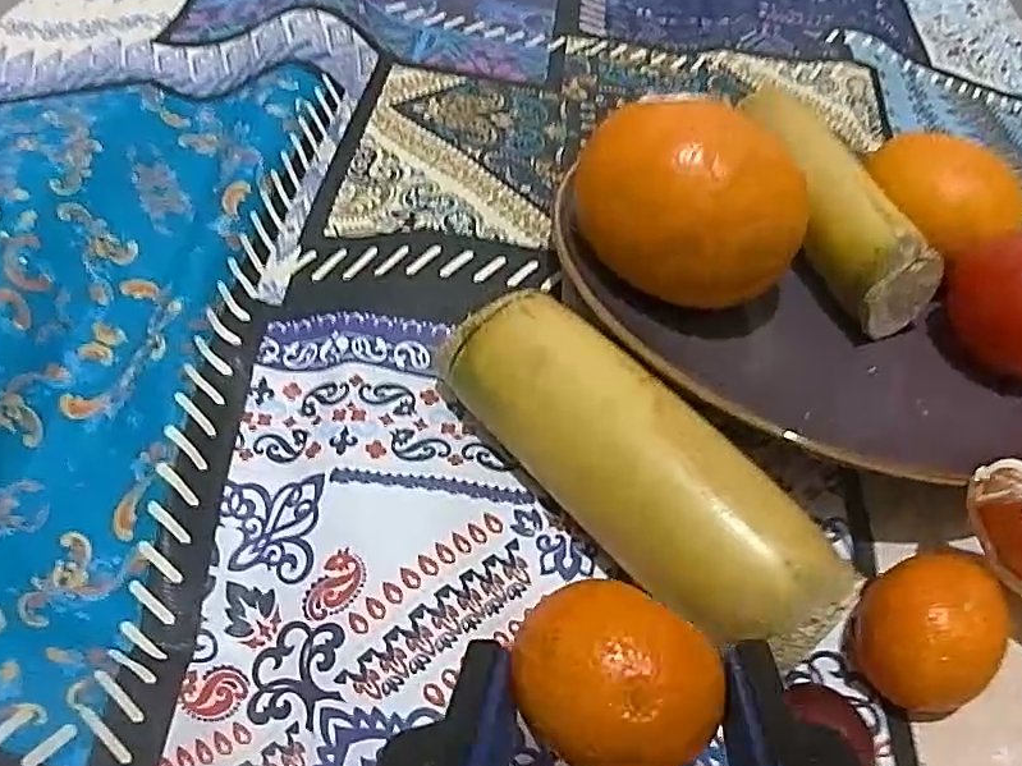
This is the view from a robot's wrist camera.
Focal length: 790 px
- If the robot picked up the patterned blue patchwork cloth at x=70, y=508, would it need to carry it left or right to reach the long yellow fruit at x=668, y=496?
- right
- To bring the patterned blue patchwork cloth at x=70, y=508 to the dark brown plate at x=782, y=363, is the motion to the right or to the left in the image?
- right
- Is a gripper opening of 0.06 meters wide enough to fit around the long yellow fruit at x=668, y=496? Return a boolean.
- true
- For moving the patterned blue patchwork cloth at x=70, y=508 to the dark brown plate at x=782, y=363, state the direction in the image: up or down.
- up
